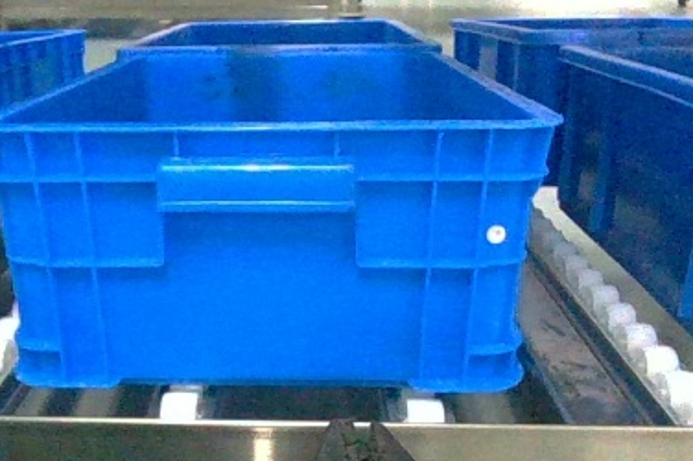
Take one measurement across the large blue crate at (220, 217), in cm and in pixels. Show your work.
Actual size ≈ 29.0 cm
Edge pixels: (1, 215), (527, 220)
Size in the image = sqrt((527 - 1)^2 + (220 - 215)^2) = 526 px
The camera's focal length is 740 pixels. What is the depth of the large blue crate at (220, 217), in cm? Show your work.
Depth = focal length * actual size / size in the image = 740 * 29.0 / 526 = 40.8 cm
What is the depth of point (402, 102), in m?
0.783
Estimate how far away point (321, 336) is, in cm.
43.5
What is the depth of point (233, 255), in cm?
41.2
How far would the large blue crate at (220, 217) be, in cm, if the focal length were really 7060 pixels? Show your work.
Depth = focal length * actual size / size in the image = 7060 * 29.0 / 526 = 389.2 cm
